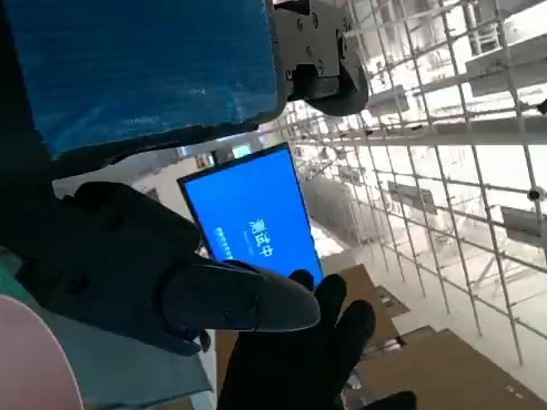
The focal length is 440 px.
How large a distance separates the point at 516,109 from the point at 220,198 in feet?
8.409

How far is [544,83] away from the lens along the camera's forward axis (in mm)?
2739

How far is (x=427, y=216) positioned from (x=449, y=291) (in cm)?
83.1

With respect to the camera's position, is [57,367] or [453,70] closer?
[57,367]

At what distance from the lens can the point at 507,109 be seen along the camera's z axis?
3055 millimetres

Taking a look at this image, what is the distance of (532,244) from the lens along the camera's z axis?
3.403 m

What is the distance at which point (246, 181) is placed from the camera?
1.362m

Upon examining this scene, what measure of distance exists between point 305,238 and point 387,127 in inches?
141.60

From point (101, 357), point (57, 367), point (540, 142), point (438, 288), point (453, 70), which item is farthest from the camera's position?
point (438, 288)

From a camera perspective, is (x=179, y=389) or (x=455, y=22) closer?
(x=179, y=389)

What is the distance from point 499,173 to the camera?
3520 mm

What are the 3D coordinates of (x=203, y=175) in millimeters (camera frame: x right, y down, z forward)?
(-208, -88, 1311)

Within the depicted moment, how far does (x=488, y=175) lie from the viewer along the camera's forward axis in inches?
144.69

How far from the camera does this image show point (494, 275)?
3.932 metres

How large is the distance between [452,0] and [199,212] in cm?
300.3

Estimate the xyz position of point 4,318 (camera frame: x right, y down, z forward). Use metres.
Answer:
(-0.201, 0.085, 0.331)

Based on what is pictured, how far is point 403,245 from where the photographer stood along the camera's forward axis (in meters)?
5.283

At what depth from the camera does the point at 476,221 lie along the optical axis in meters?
4.037

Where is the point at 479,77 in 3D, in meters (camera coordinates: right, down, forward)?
(1.580, -0.981, 3.251)

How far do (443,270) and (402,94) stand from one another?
193.0 cm

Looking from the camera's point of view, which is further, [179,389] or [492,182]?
[492,182]

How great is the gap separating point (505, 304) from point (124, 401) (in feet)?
11.921

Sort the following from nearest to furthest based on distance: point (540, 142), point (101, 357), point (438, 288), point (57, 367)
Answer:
point (57, 367) < point (101, 357) < point (540, 142) < point (438, 288)
